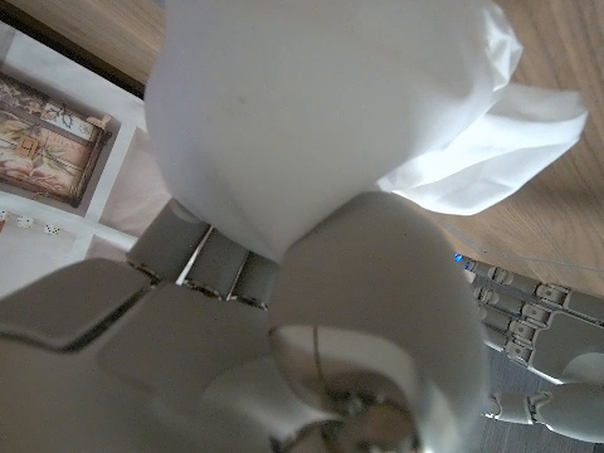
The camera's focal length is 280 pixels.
How much distance lies between point <88, 78> and point <18, 28>, point to point?
[A] 158 millimetres [B] 94 millimetres [C] 34 millimetres [D] 56 millimetres

B

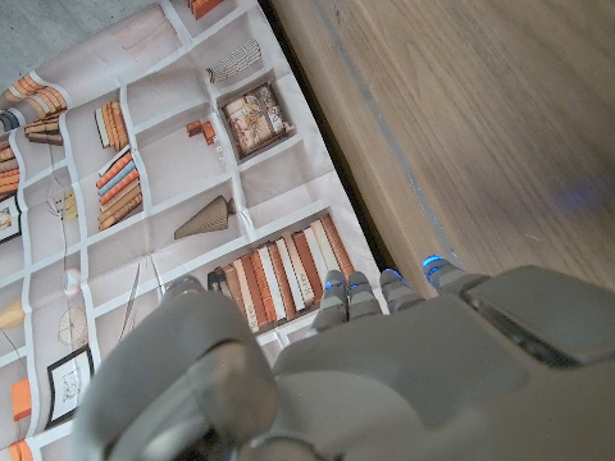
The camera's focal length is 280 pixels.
How much distance lies between point <283, 169> and point <80, 115>, point to point?
[A] 2504 millimetres [B] 540 millimetres [C] 1163 millimetres [D] 5391 millimetres

B

